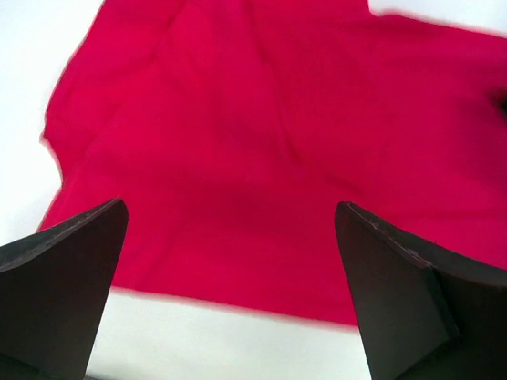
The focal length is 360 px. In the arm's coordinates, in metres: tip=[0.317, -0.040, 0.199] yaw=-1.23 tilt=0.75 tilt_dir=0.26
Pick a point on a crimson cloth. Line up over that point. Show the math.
Crimson cloth: pixel (256, 125)
Where the gripper would land: (223, 158)
Error right in the picture ≈ 0.029 m
Error up in the picture ≈ 0.031 m
Picture right, in the arm's axes = (cos(yaw), sin(yaw)) = (cos(-1.23), sin(-1.23)) = (0.334, -0.942)
Picture up, in the arm's axes = (-sin(yaw), cos(yaw)) = (0.942, 0.334)
Move = error right · picture right + error up · picture up = 0.029 · (0.334, -0.942) + 0.031 · (0.942, 0.334) = (0.039, -0.017) m
Target = tip + move = (0.317, -0.040) + (0.039, -0.017) = (0.356, -0.057) m
Distance to move = √(0.039² + (-0.017)²) = 0.043 m
Lined up already (within 0.02 m)? 0.043 ≥ 0.02, so no
